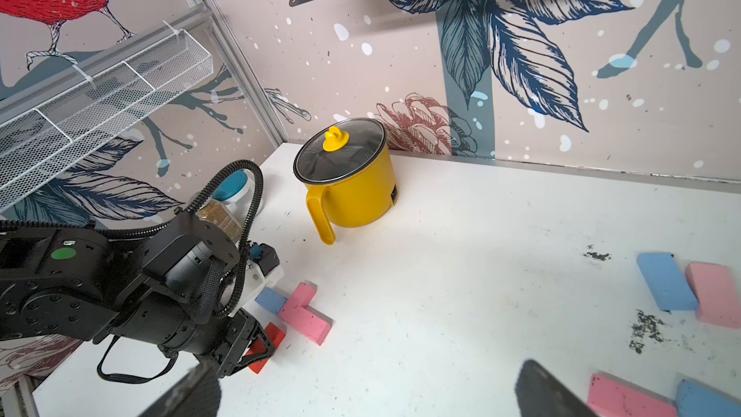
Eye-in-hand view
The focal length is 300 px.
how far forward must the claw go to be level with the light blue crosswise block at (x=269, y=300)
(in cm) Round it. 31 centimeters.
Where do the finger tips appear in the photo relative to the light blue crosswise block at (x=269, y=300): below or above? Below.
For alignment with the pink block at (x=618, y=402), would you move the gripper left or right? Right.
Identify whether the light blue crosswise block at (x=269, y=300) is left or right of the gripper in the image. Left.
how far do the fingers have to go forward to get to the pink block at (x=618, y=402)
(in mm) 112 millimeters.
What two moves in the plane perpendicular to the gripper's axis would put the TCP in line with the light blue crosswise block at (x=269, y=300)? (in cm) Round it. Left: 16 centimeters and down: 26 centimeters.
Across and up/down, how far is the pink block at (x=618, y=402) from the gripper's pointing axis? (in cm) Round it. Right: 23 centimeters and down: 19 centimeters.
